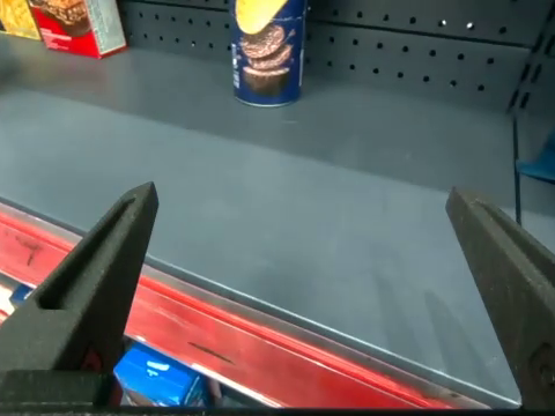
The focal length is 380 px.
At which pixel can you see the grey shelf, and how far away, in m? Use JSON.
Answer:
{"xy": [372, 243], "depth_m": 0.231}

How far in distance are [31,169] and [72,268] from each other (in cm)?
24.5

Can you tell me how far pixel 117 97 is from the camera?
383 mm

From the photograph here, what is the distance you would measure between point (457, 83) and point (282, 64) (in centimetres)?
17.7

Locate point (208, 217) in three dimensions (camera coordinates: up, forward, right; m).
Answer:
(-0.006, 0.246, -0.045)

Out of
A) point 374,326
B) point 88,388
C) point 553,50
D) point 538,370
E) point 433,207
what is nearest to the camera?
point 88,388

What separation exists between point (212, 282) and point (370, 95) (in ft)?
0.91

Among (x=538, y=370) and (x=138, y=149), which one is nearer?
(x=538, y=370)

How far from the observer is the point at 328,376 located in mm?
202

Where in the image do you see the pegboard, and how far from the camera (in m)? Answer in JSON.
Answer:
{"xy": [430, 29], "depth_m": 0.370}

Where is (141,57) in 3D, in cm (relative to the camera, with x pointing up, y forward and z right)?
(18.8, 46.9, -16.9)

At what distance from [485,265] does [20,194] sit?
0.28 metres

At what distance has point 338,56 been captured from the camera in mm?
409

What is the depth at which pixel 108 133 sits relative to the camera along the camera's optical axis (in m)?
0.33

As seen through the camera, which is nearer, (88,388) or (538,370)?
(88,388)

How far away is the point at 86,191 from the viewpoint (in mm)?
264

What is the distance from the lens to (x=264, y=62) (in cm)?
35.0

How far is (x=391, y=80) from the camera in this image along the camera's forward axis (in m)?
0.39

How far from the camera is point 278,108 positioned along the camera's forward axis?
1.209 ft

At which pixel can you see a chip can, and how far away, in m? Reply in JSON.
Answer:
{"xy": [269, 52], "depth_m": 0.345}
